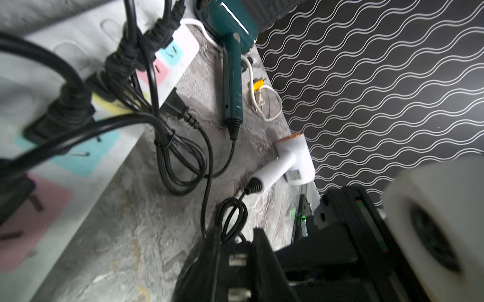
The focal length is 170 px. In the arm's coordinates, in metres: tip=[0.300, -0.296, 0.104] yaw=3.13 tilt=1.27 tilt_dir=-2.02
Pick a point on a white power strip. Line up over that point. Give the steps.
White power strip: at (73, 178)
Going straight down, the gripper lands at: (238, 238)
Error right in the picture ≈ -0.069 m
Error up in the picture ≈ 0.025 m
Picture right, in the arm's axes = (cos(yaw), sin(yaw)) = (cos(3.13), sin(3.13)) = (-1.000, 0.012)
Picture up, in the arm's axes = (-sin(yaw), cos(yaw)) = (-0.012, -1.000)
Move = error right * picture right + error up * picture up = -0.069 * (-1.000, 0.012) + 0.025 * (-0.012, -1.000) = (0.069, -0.026) m
Target = tip + move = (0.300, -0.296) + (0.069, -0.026) = (0.369, -0.322) m
Length of the move = sqrt(0.069^2 + (-0.026)^2) = 0.074 m
Already lined up (within 0.02 m)? 0.074 >= 0.02, so no
